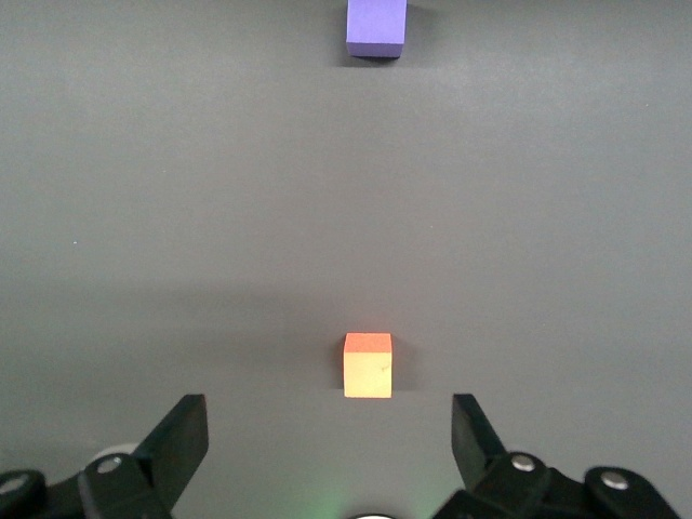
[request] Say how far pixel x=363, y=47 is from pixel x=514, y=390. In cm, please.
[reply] 48.5cm
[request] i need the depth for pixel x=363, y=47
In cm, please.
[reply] 46.0cm
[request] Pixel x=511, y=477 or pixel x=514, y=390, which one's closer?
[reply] pixel x=511, y=477
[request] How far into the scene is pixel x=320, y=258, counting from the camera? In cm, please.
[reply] 55.7cm
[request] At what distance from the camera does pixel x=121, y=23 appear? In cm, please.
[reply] 50.7cm
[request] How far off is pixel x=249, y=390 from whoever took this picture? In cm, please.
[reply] 60.6cm
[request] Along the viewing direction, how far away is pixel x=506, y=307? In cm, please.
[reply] 55.7cm
